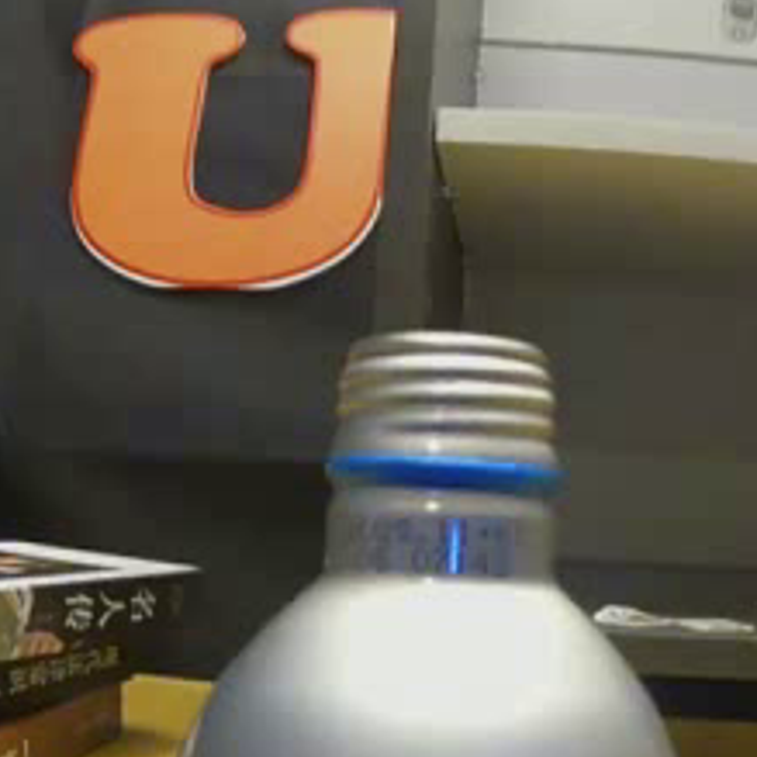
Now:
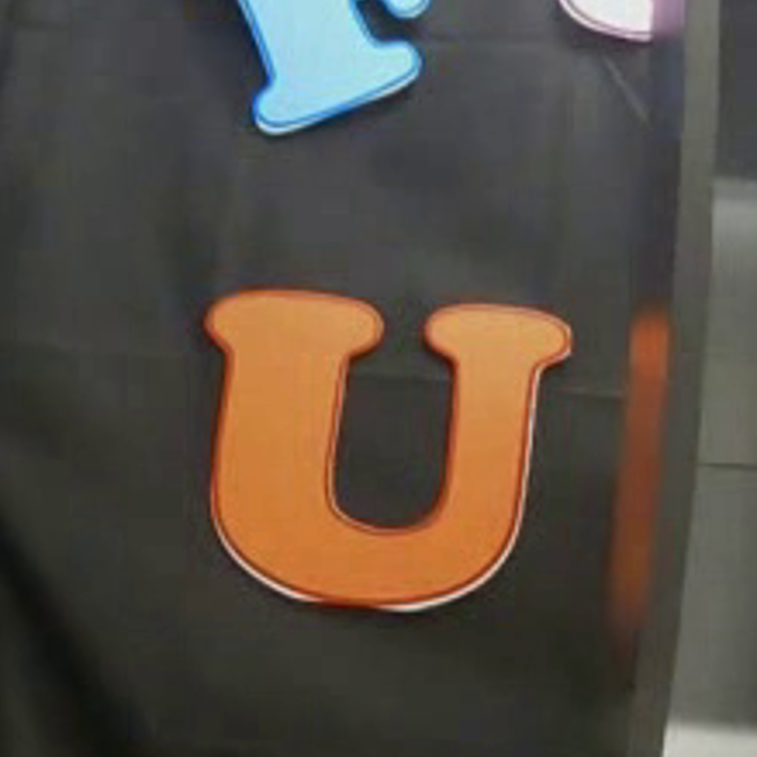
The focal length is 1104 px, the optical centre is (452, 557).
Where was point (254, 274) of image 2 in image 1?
[121, 6]
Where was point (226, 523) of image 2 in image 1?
[84, 221]
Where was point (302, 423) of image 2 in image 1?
[163, 124]
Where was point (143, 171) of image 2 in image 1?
out of view
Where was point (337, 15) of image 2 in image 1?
out of view
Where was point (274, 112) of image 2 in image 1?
out of view
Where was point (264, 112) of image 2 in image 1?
out of view
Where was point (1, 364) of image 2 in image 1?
out of view
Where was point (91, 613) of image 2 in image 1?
out of view
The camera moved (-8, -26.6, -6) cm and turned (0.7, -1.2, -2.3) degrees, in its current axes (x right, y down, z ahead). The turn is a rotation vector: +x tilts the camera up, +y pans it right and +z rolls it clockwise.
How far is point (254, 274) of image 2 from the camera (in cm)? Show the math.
Same point in image 1: (121, 6)
Lens distortion: too large to triangulate
Depth: about 87.5 cm
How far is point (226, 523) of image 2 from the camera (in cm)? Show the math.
Same point in image 1: (84, 221)
Lens distortion: too large to triangulate
Depth: about 87.4 cm
